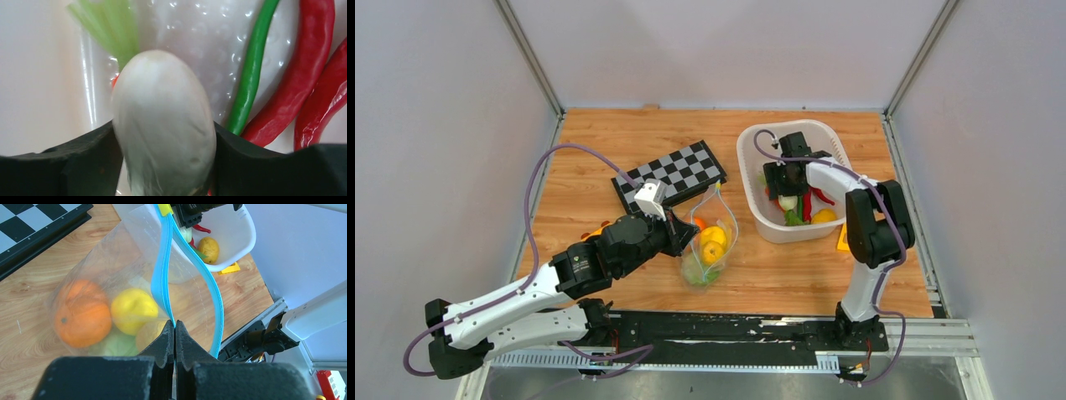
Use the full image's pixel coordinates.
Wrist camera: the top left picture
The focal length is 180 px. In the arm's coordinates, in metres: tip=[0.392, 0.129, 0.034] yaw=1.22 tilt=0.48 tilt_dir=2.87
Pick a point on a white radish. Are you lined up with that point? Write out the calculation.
White radish: at (163, 98)
Going straight down, the gripper lands at: (164, 118)
Gap right in the picture ≈ 0.004 m
Gap up in the picture ≈ 0.035 m
Picture right, in the arm's axes = (cos(yaw), sin(yaw)) = (cos(1.22), sin(1.22)) = (0.344, 0.939)
Picture up, in the arm's axes = (-sin(yaw), cos(yaw)) = (-0.939, 0.344)
Move = gap right × picture right + gap up × picture up = 0.004 × (0.344, 0.939) + 0.035 × (-0.939, 0.344) = (-0.031, 0.016) m
Goal = tip + move = (0.392, 0.129) + (-0.031, 0.016) = (0.361, 0.145) m
Distance to move = √((-0.031)² + 0.016²) = 0.035 m
Lined up (within 0.02 m)? 0.035 ≥ 0.02, so no
